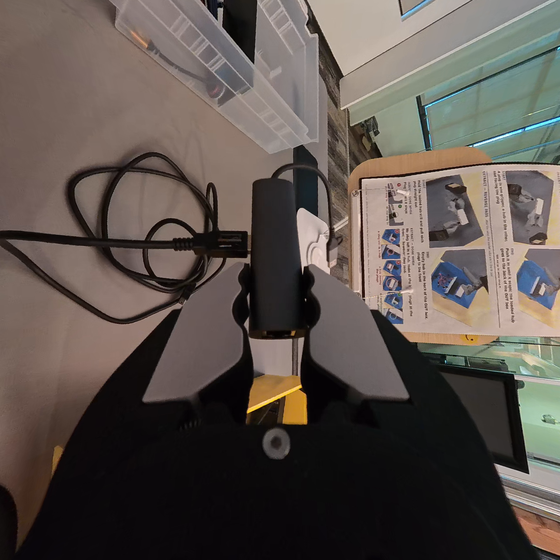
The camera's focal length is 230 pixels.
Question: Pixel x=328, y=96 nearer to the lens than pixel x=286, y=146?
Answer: No

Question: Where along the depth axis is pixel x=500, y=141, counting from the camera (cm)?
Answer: 420.9cm

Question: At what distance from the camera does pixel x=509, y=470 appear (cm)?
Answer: 282.4cm

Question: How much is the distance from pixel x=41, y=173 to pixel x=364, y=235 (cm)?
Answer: 42.7cm

